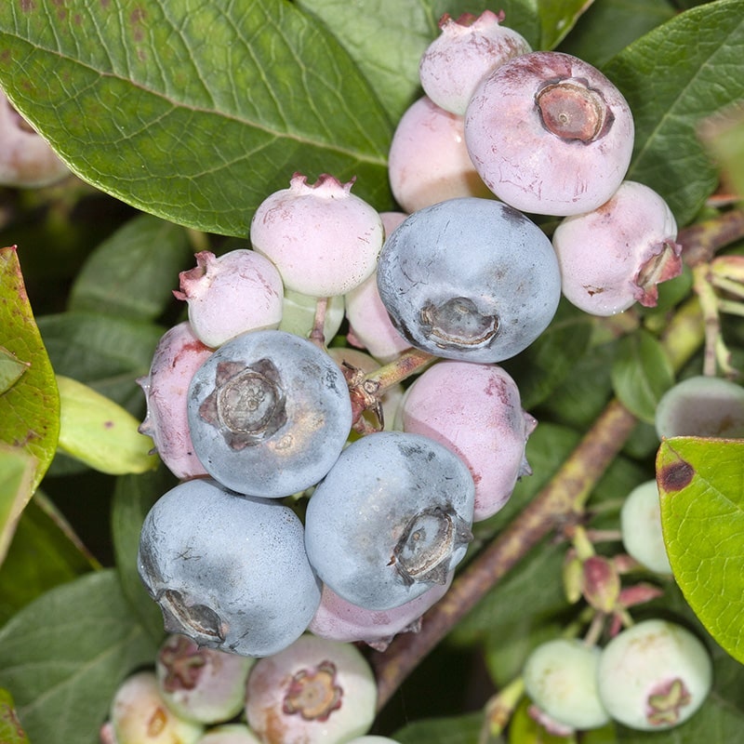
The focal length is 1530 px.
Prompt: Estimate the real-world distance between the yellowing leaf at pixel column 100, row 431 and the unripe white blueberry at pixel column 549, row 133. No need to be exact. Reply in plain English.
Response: Estimated: 5 centimetres.

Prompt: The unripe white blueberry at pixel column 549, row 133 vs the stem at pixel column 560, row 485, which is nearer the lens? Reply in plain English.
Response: the unripe white blueberry

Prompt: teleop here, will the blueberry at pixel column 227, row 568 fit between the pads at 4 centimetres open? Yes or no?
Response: yes

